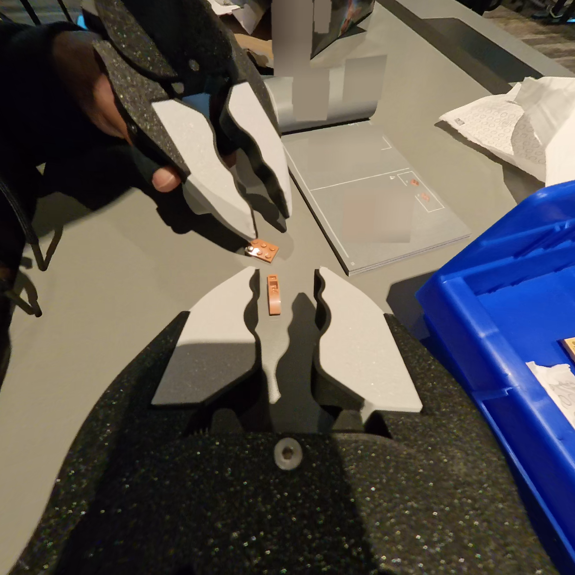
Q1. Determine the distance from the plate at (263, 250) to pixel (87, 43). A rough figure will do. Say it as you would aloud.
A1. eighteen centimetres

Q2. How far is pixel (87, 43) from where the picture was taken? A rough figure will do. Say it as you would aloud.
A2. sixteen centimetres

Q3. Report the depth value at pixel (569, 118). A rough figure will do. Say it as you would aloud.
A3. twenty-two centimetres

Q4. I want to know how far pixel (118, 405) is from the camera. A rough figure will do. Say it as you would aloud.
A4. six centimetres

